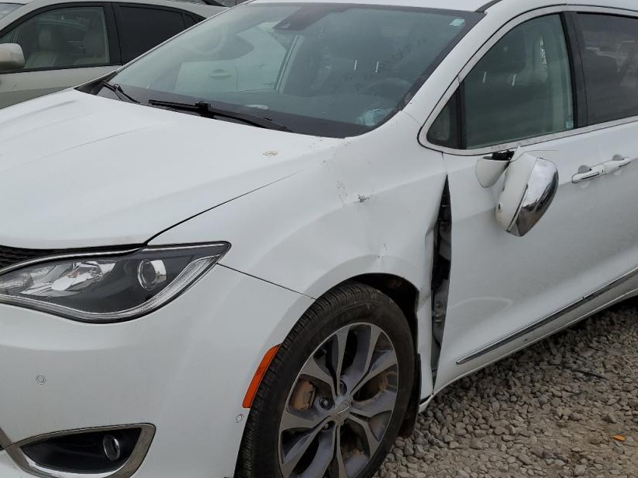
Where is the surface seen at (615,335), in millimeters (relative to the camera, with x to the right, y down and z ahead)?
(1628, 532, 4186)

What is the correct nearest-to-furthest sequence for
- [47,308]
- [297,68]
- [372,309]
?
[47,308] → [372,309] → [297,68]

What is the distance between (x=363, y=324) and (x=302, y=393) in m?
0.29

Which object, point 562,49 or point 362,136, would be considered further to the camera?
point 562,49

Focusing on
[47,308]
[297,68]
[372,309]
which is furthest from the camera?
[297,68]

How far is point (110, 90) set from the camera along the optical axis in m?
3.23

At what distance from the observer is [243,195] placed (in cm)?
205

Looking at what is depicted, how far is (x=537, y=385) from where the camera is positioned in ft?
11.6

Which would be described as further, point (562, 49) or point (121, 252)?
point (562, 49)

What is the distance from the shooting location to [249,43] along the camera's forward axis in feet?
10.9

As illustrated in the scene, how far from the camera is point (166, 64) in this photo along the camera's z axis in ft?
11.1

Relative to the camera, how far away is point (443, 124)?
258 centimetres

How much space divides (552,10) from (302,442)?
6.73ft

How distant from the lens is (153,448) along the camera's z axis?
6.26ft

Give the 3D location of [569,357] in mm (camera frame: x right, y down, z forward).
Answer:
(1280, 605, 3872)

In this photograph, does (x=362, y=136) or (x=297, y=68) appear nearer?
(x=362, y=136)

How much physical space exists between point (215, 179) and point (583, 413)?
6.97 ft

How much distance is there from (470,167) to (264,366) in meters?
1.09

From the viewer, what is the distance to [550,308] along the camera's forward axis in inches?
125

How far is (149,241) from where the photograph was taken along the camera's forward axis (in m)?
1.90

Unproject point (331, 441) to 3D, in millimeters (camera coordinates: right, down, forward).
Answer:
(40, 643, 2370)

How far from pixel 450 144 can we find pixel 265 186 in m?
0.80

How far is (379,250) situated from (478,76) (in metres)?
0.86
